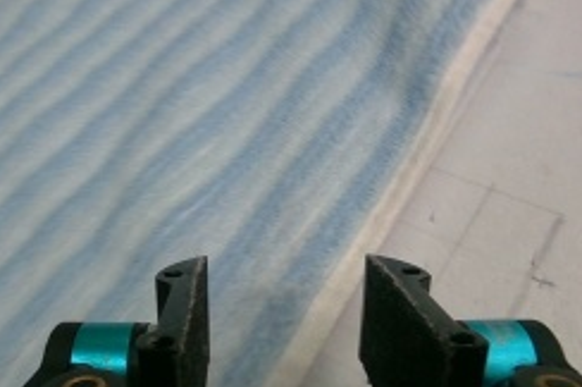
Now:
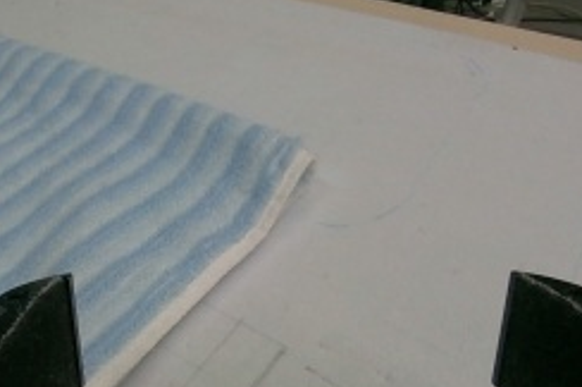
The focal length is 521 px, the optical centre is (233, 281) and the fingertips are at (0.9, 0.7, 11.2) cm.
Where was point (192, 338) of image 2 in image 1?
[434, 209]
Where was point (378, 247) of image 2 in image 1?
out of view
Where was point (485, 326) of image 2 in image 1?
out of view
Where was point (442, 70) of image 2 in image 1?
out of view
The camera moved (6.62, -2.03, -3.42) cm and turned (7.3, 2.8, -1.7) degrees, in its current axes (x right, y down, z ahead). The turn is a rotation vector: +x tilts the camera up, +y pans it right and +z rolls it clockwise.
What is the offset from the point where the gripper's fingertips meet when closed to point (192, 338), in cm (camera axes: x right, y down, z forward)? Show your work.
Match in image 1: (434, 209)
Lens distortion: small
With the camera's turn undone = (434, 209) rotated by (-7.3, -2.8, 1.7) degrees = (405, 282)
Shift in x = 405 - 192 = 213 px
Pixels from centre = 405 - 233 = 172 px
Depth = (focal length * move right - pixels from centre * move ahead) / shift = (521 * 6.62 - 172 * (-3.42)) / 213 = (3449.02 - (-588.24)) / 213 = 4037.26 / 213 = 19.0 cm
Right of the camera = (x - centre x) * depth / focal length = (192 - 233) * 19.0 / 521 = -1.5 cm
Down from the camera = (y - centre y) * depth / focal length = (338 - 281) * 19.0 / 521 = 2.1 cm
From the fingertips = (right, down, depth) - fingertips = (-1.5, 2.1, 19.0) - (0.9, 0.7, 11.2) = (-2.4, 1.4, 7.8) cm
Between the fingers? no
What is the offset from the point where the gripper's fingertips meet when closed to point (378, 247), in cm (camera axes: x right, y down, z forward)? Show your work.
Match in image 1: out of view, so can't triangulate
Depth by eye ~ 21.1 cm
Right of the camera = (x - centre x) * depth / focal length = (378 - 233) * 21.1 / 521 = 5.9 cm
Down from the camera = (y - centre y) * depth / focal length = (247 - 281) * 21.1 / 521 = -1.4 cm
From the fingertips = (right, down, depth) - fingertips = (5.9, -1.4, 21.1) - (0.9, 0.7, 11.2) = (5.0, -2.1, 9.9) cm
Between the fingers? no
